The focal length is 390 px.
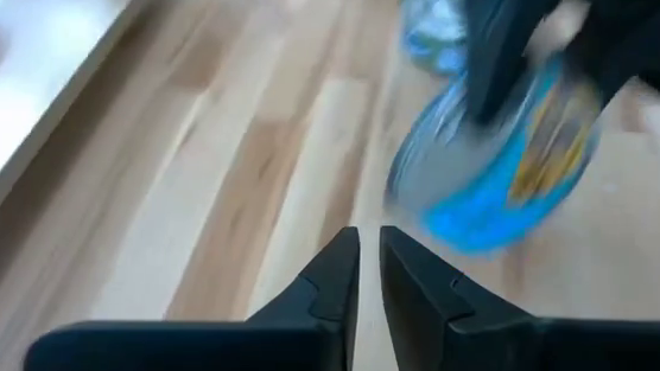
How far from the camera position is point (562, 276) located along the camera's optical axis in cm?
20.3

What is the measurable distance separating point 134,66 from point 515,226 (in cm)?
31.6

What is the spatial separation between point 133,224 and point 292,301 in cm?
21.3

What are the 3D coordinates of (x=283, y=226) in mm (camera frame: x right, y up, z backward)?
(-28, -25, -233)

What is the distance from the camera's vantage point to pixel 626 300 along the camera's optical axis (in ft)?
0.64

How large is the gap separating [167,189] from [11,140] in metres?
0.09

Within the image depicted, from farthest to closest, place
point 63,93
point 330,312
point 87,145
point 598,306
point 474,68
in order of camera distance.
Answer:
point 87,145
point 63,93
point 598,306
point 474,68
point 330,312

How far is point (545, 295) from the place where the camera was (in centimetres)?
19.9

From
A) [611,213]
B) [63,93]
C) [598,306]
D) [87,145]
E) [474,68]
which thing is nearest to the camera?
[474,68]

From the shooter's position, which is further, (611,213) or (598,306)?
(611,213)

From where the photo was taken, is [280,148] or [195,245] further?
[280,148]

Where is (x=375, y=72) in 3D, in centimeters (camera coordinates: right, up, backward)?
(3.5, 8.7, -29.5)

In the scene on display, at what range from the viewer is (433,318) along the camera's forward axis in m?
0.06

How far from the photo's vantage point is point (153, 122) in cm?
28.6

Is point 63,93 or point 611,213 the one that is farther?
point 63,93

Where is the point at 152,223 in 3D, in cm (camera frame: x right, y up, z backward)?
(-11.1, -2.4, -24.1)

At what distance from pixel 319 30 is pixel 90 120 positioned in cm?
19.5

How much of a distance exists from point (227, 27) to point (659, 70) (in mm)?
307

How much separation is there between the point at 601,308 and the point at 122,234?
27.3cm

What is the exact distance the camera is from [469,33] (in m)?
0.16

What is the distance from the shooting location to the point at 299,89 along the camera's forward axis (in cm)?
29.2

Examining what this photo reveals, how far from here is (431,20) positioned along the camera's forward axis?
0.897 feet

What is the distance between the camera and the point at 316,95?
0.29 meters
